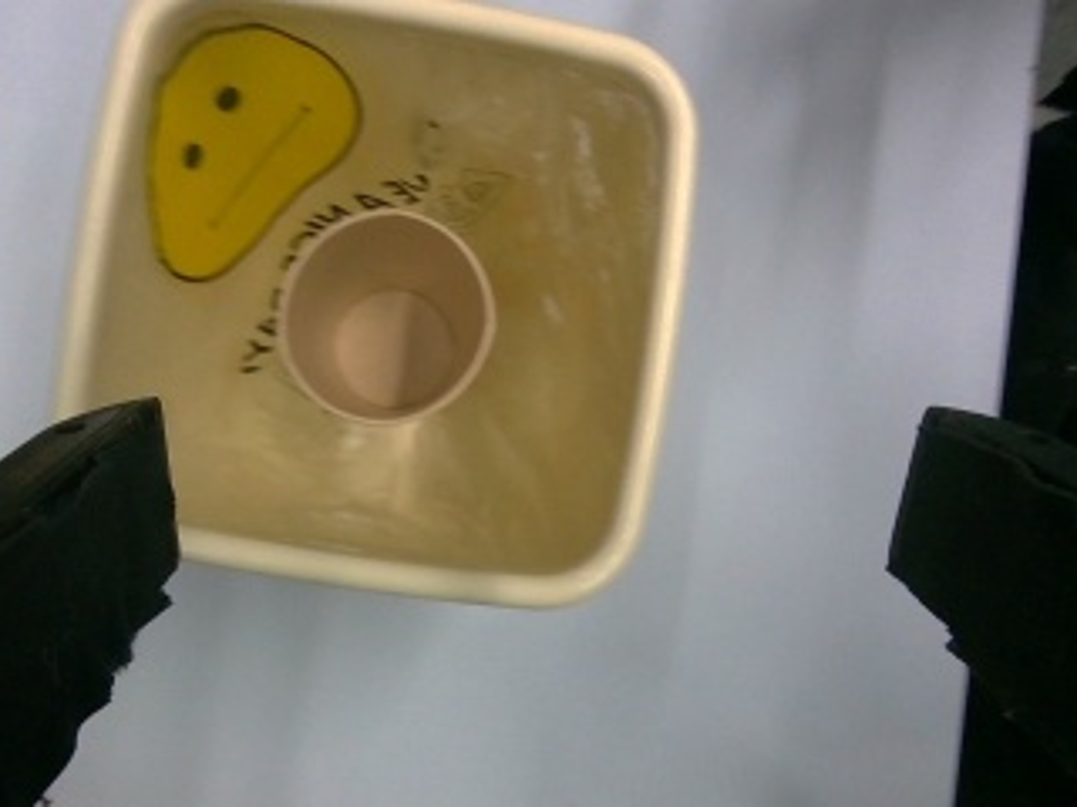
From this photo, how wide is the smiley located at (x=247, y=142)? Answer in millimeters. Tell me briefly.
68 mm, roughly.
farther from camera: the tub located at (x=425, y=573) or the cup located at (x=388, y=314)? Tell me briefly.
The cup.
